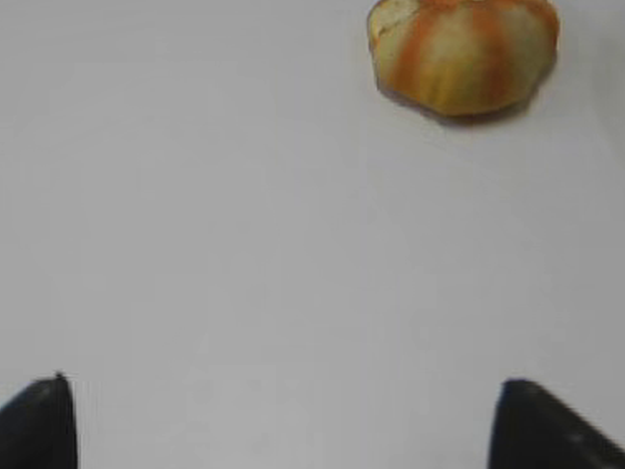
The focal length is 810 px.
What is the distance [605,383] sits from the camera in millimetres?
340

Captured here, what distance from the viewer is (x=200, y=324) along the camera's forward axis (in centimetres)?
36.3

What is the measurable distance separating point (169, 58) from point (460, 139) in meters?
0.173

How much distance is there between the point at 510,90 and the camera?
41.4 centimetres

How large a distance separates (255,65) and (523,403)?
0.373 meters

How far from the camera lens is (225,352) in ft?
1.163

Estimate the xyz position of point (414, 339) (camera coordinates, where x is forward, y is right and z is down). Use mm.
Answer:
(355, 44, 45)

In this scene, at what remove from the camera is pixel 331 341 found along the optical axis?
0.356 m

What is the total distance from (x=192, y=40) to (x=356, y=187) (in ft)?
0.484

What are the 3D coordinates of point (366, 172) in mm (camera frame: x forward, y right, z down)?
(409, 27, -31)

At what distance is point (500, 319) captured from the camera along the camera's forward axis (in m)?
0.359

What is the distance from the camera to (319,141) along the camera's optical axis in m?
0.423

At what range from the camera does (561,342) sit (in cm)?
35.1

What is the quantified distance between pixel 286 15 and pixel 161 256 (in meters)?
0.181

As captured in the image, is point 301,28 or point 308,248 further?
point 301,28

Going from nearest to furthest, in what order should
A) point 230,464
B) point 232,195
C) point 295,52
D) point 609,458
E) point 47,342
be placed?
point 609,458
point 230,464
point 47,342
point 232,195
point 295,52

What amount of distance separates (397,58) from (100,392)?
0.729 feet

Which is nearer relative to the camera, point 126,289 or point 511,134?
point 126,289

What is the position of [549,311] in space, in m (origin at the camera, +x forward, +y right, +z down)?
(0.360, 0.102, 0.033)

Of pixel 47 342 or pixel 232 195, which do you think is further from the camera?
pixel 232 195

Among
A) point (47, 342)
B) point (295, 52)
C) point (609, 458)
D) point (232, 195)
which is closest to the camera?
point (609, 458)

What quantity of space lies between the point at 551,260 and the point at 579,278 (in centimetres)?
1.4

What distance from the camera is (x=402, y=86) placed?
1.394 feet
